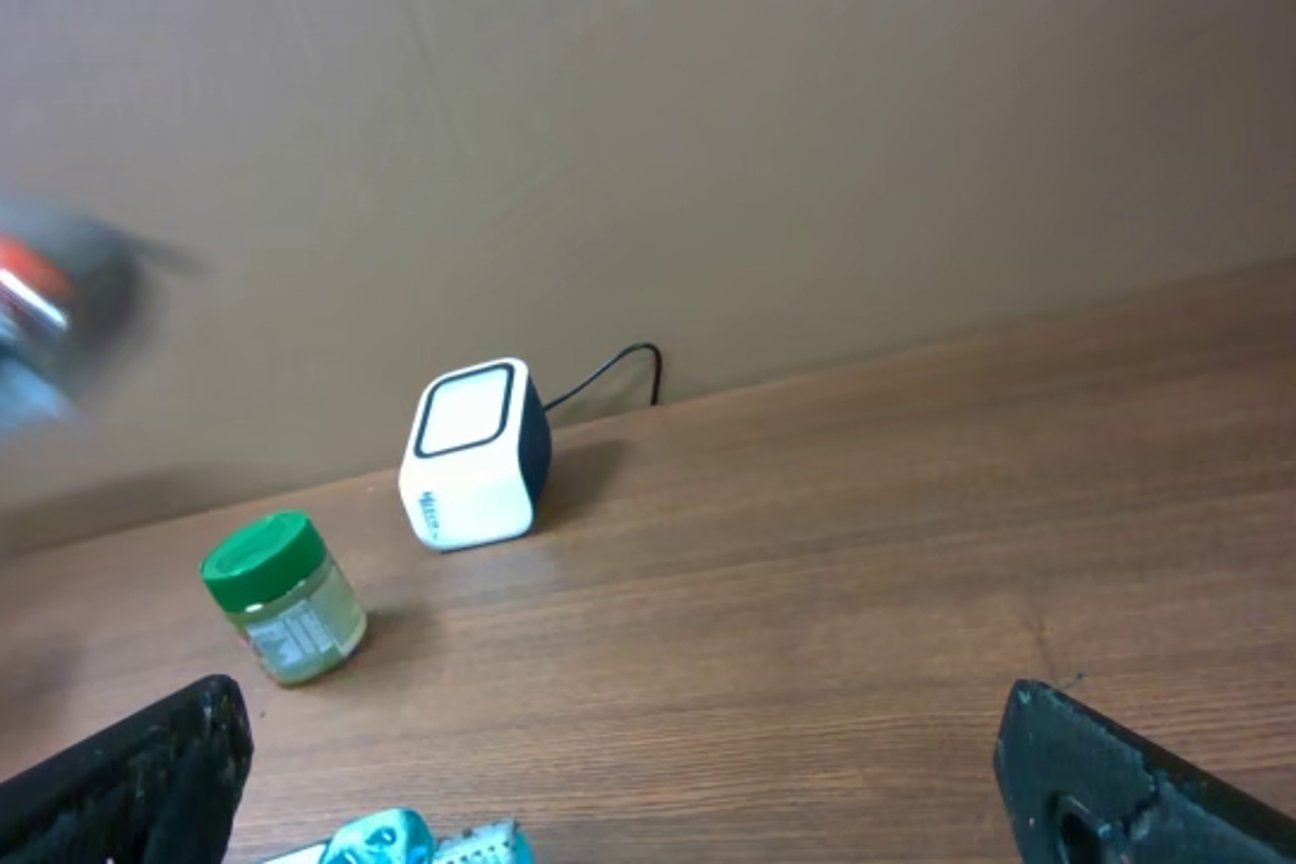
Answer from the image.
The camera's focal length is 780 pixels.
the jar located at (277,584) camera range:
43 cm.
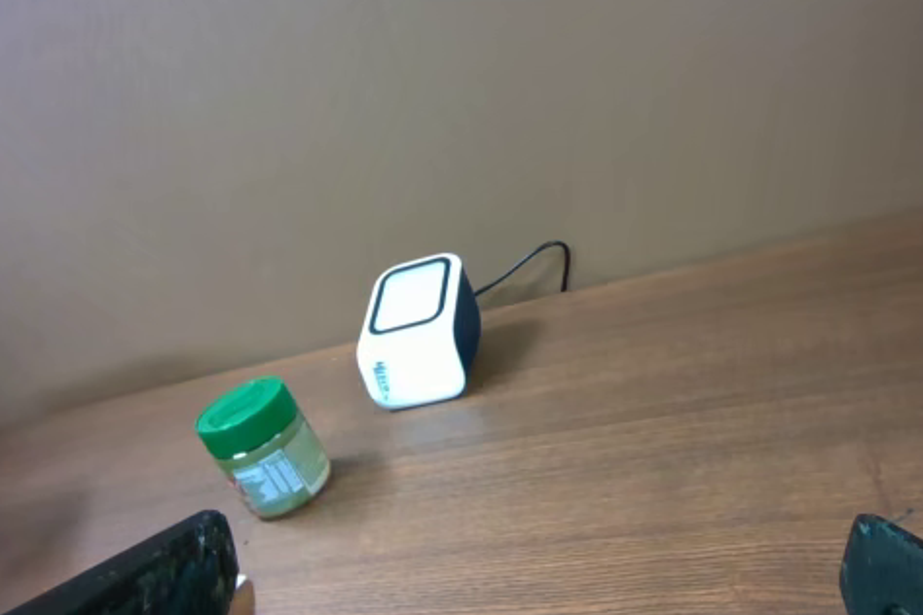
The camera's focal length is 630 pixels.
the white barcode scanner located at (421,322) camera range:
52 cm.
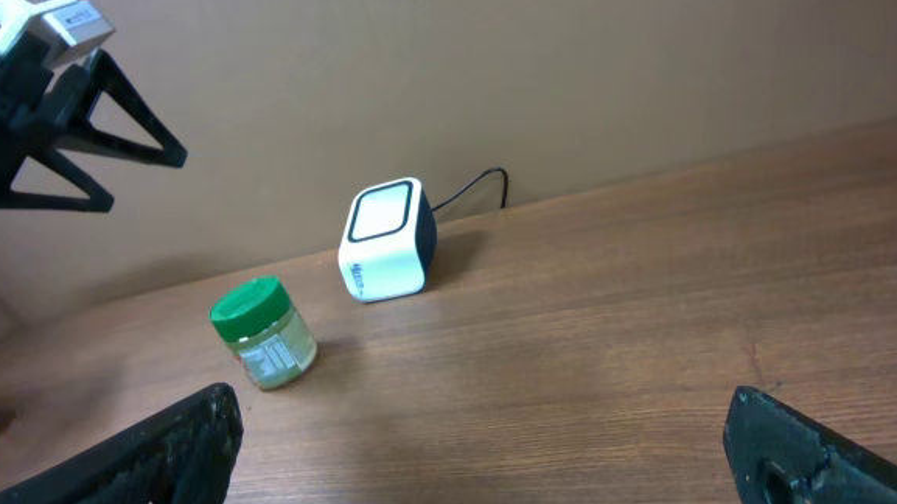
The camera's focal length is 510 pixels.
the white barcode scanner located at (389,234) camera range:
52 cm.
